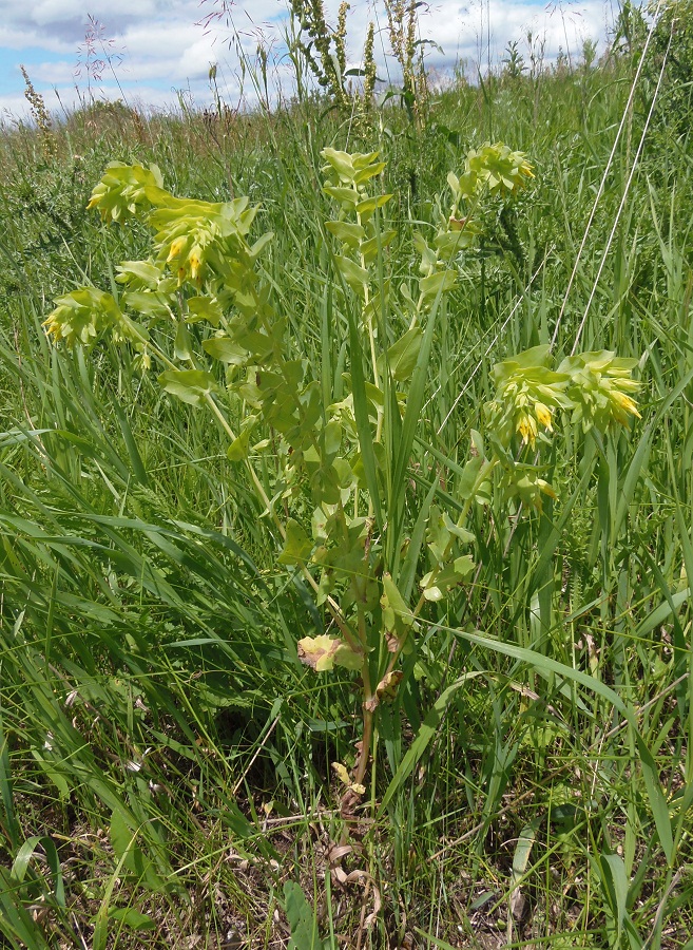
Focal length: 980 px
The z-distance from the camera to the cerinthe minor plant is 59.8 centimeters.
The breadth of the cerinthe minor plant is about 34.0 centimeters.
